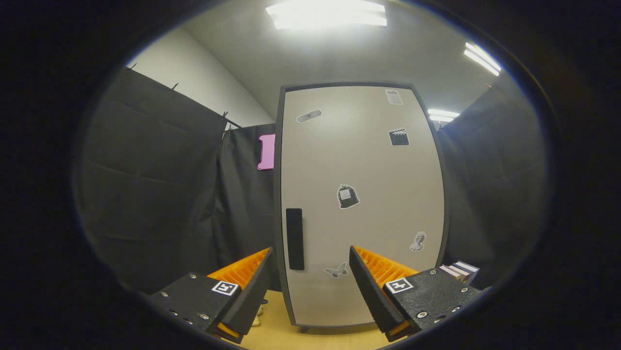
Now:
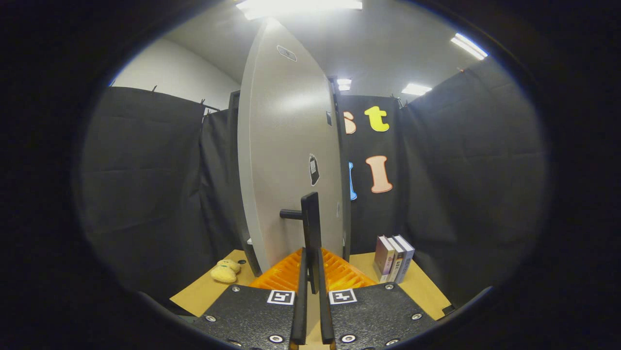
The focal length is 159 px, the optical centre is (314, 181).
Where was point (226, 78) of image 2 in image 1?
[250, 98]
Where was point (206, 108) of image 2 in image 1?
[228, 122]
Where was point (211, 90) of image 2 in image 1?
[234, 107]
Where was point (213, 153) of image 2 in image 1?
[234, 172]
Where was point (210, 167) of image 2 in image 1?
[229, 187]
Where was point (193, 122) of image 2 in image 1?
[212, 135]
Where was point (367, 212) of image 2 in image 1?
hidden
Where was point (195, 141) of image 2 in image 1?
[214, 156]
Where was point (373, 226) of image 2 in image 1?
hidden
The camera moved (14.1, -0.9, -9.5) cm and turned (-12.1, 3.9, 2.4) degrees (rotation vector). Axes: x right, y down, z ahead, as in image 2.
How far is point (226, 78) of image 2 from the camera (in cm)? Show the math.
In image 1: (250, 98)
Lens distortion: too large to triangulate
Depth ~ 149.2 cm
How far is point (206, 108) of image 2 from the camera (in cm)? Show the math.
In image 1: (228, 122)
Lens distortion: too large to triangulate
Depth ~ 111.2 cm
